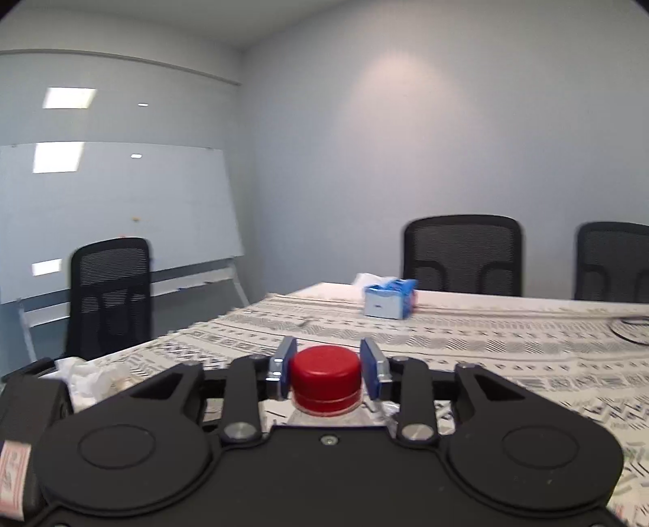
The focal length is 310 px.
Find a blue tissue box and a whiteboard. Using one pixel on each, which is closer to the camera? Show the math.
Blue tissue box: pixel (390, 300), depth ≈ 72.3 cm
Whiteboard: pixel (170, 196), depth ≈ 184.5 cm
Comparison: 72.3 < 184.5
Closer: blue tissue box
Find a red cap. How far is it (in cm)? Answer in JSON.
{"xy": [325, 374], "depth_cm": 10.6}
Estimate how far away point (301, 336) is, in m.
0.649
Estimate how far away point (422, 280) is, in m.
1.085
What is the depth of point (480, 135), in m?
1.426
